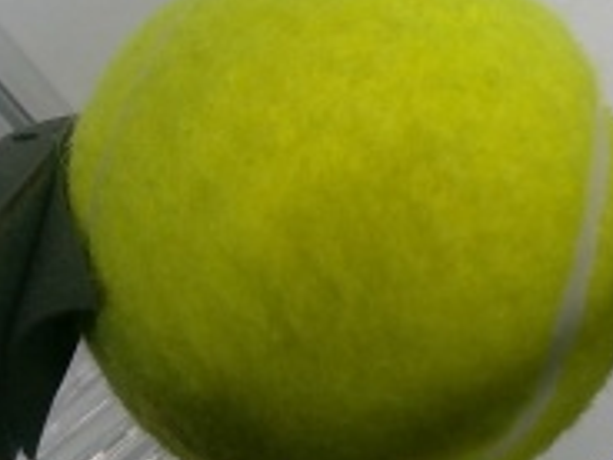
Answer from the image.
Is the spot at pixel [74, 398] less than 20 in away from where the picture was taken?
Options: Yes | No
Yes
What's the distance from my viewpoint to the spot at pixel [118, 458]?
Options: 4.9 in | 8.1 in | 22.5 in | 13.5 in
8.1 in
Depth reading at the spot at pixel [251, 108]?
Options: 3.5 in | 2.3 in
2.3 in
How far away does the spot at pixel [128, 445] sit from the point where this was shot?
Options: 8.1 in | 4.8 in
8.1 in
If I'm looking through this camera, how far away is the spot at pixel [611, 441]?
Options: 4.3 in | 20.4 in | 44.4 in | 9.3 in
9.3 in
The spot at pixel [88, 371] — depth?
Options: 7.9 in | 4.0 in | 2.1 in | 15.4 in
7.9 in
